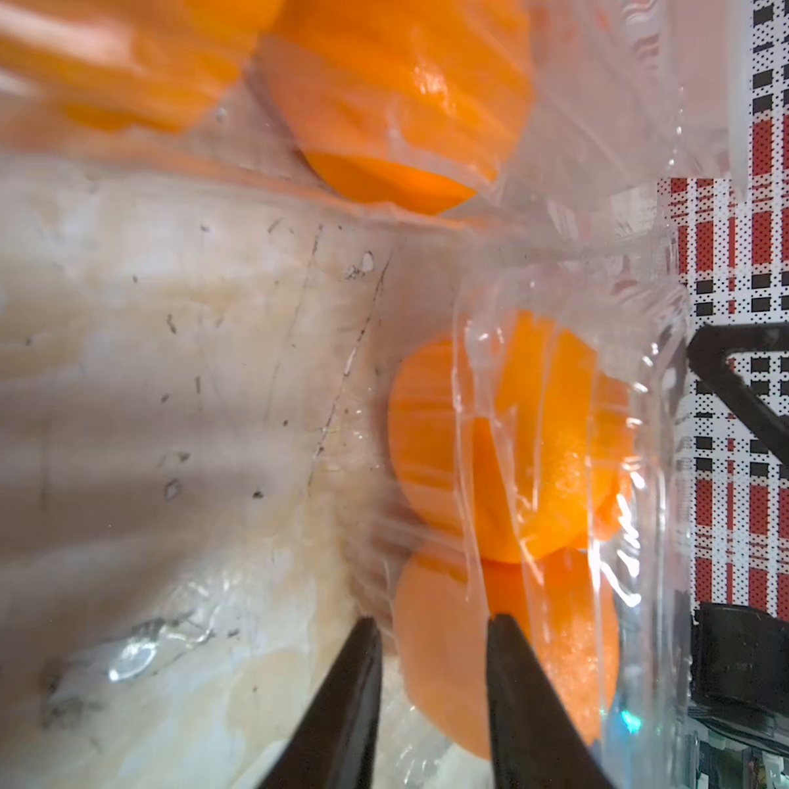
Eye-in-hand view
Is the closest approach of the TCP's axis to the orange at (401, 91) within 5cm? Nope.
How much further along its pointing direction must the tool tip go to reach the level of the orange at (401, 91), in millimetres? Around 52mm to go.
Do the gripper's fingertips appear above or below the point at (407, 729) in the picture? The gripper's fingertips appear above the point at (407, 729) in the picture.
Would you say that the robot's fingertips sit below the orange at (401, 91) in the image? Yep.
